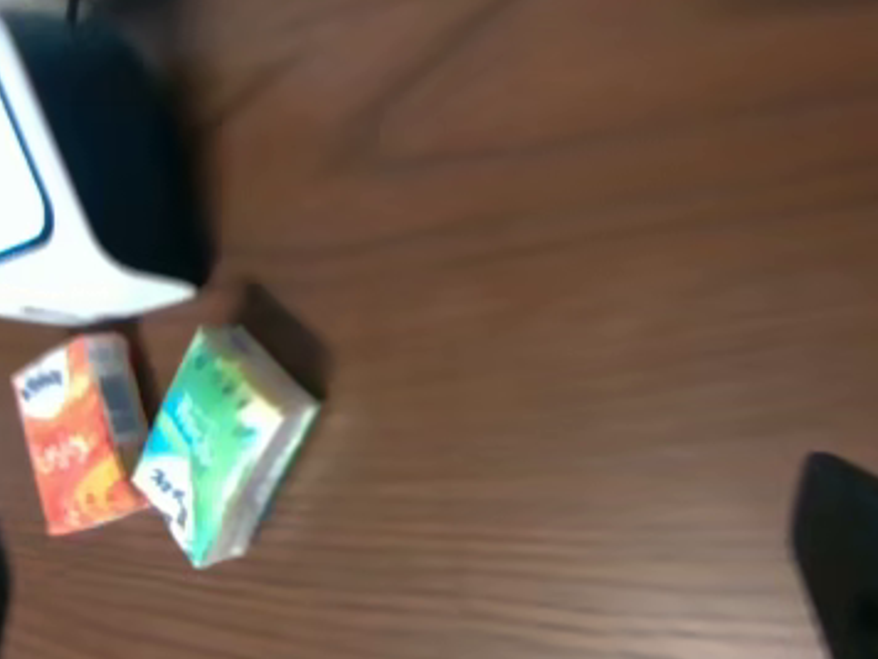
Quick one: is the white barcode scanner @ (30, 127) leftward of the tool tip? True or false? true
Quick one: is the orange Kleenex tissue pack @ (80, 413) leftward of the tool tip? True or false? true
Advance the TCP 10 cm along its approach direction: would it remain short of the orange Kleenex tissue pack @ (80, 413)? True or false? true
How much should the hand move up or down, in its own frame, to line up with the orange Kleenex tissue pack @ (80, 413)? 5.1 in down
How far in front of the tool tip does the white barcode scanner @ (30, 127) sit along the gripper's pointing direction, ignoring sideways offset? 7.8 in
